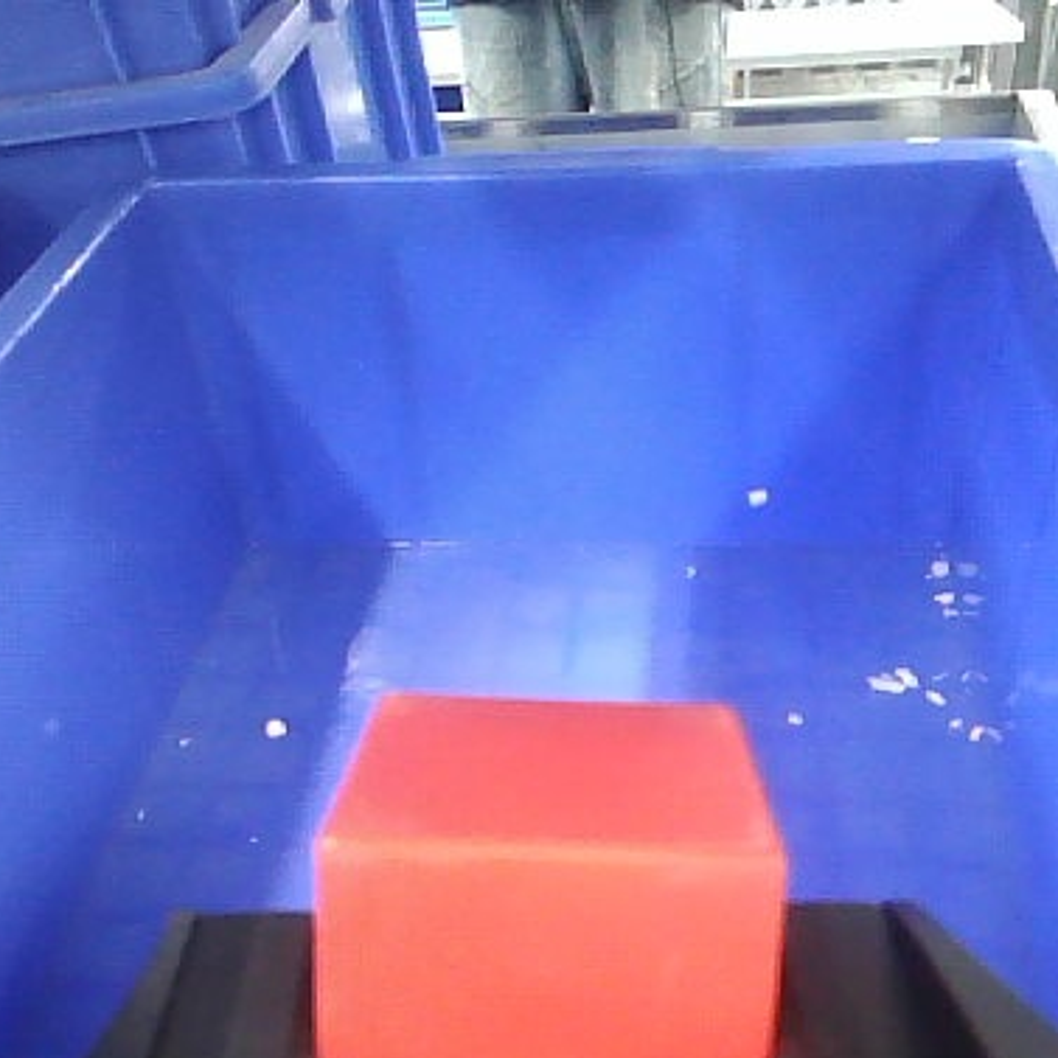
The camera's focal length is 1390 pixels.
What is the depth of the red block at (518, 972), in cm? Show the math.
Actual span ≈ 3.5 cm
Edge pixels: (316, 965), (776, 982)
Apparent span = √((776 − 316)² + (982 − 965)²) = 460 px
Depth = focal length × actual span / apparent span = 1390 × 3.5 / 460 = 10.6 cm
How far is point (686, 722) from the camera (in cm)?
12.6
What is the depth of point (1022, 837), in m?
0.45
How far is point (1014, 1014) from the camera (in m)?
0.10
